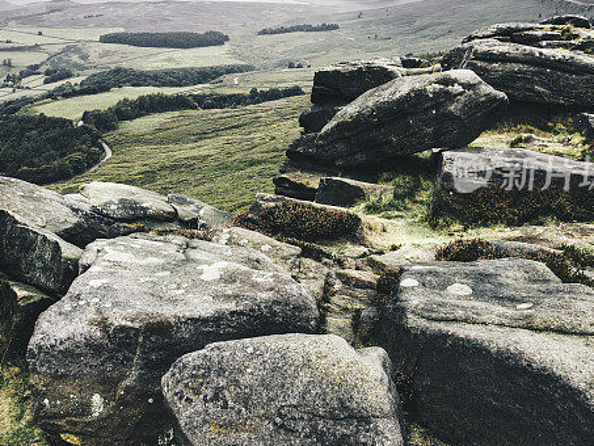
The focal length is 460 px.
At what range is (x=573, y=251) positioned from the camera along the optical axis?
1659cm

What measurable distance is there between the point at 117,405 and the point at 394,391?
19.7ft

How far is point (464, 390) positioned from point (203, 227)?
1632 centimetres

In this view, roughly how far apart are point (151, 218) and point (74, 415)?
41.3 ft

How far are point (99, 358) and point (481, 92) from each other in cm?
2283

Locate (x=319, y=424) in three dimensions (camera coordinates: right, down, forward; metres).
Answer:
(0.31, 3.73, 9.26)

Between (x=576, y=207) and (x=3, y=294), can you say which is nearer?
(x=3, y=294)

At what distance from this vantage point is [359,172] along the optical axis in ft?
91.4

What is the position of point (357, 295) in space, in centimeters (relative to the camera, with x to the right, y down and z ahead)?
(177, 226, 1559)

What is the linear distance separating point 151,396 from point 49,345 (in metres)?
2.65

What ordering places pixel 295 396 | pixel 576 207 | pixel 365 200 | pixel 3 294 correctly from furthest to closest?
pixel 365 200
pixel 576 207
pixel 3 294
pixel 295 396

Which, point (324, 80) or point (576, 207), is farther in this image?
point (324, 80)

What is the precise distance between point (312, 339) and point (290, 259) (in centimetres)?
700

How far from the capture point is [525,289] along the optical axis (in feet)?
43.0

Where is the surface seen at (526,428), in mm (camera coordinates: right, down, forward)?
(4256, 3869, 10218)

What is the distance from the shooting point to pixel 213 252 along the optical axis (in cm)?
1557

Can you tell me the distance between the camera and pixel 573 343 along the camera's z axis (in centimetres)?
1080

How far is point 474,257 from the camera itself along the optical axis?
16.7 metres

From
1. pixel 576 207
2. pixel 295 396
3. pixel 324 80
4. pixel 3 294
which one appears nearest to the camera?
pixel 295 396

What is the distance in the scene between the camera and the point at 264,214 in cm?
2160

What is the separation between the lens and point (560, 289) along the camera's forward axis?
1296 cm

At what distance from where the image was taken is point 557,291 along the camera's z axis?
42.1 feet

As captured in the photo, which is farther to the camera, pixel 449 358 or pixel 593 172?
pixel 593 172
